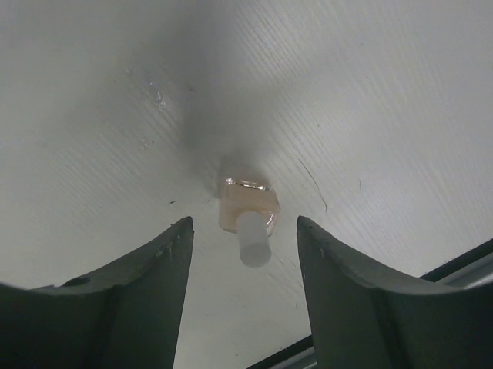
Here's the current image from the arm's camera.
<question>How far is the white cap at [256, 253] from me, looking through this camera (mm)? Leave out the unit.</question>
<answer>161</answer>
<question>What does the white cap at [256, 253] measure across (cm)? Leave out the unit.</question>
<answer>1.6</answer>
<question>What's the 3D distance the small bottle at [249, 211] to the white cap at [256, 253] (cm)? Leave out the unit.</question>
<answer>3.1</answer>
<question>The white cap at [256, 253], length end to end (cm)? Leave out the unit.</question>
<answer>3.3</answer>
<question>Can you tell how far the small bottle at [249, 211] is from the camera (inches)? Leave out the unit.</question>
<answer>7.2</answer>
